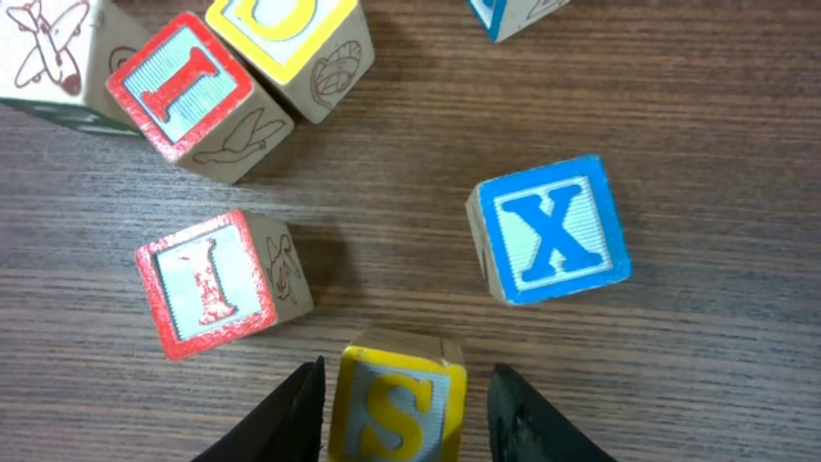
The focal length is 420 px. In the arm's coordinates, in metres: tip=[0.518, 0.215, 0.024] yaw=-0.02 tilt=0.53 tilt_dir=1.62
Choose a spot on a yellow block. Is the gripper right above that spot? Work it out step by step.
Yellow block: pixel (403, 374)
Spot straight below the gripper: (406, 379)
Error right in the picture ≈ 0.000 m
Error up in the picture ≈ 0.001 m
Picture right, in the arm's axes = (cos(yaw), sin(yaw)) = (cos(-0.02), sin(-0.02)) = (1.000, -0.020)
Picture up, in the arm's axes = (-sin(yaw), cos(yaw)) = (0.020, 1.000)
Move = error right * picture right + error up * picture up = 0.000 * (1.000, -0.020) + 0.001 * (0.020, 1.000) = (0.000, 0.001) m
Target = tip + move = (0.518, 0.215) + (0.000, 0.001) = (0.518, 0.216) m
Distance to move = sqrt(0.000^2 + 0.001^2) = 0.001 m
Lined up (within 0.02 m)? 0.001 < 0.02, so yes
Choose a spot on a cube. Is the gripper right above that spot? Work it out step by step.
Cube: pixel (221, 270)
Spot straight below the gripper: (406, 379)
Error right in the picture ≈ -0.046 m
Error up in the picture ≈ 0.025 m
Picture right, in the arm's axes = (cos(yaw), sin(yaw)) = (cos(-0.02), sin(-0.02)) = (1.000, -0.020)
Picture up, in the arm's axes = (-sin(yaw), cos(yaw)) = (0.020, 1.000)
Move = error right * picture right + error up * picture up = -0.046 * (1.000, -0.020) + 0.025 * (0.020, 1.000) = (-0.045, 0.026) m
Target = tip + move = (0.518, 0.215) + (-0.045, 0.026) = (0.473, 0.241) m
Distance to move = sqrt((-0.045)^2 + 0.026^2) = 0.052 m
Lined up (within 0.02 m)? 0.052 >= 0.02, so no
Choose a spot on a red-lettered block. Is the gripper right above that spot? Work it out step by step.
Red-lettered block: pixel (200, 108)
Spot straight below the gripper: (406, 379)
Error right in the picture ≈ -0.051 m
Error up in the picture ≈ 0.065 m
Picture right, in the arm's axes = (cos(yaw), sin(yaw)) = (cos(-0.02), sin(-0.02)) = (1.000, -0.020)
Picture up, in the arm's axes = (-sin(yaw), cos(yaw)) = (0.020, 1.000)
Move = error right * picture right + error up * picture up = -0.051 * (1.000, -0.020) + 0.065 * (0.020, 1.000) = (-0.050, 0.066) m
Target = tip + move = (0.518, 0.215) + (-0.050, 0.066) = (0.468, 0.281) m
Distance to move = sqrt((-0.050)^2 + 0.066^2) = 0.083 m
Lined up (within 0.02 m)? 0.083 >= 0.02, so no
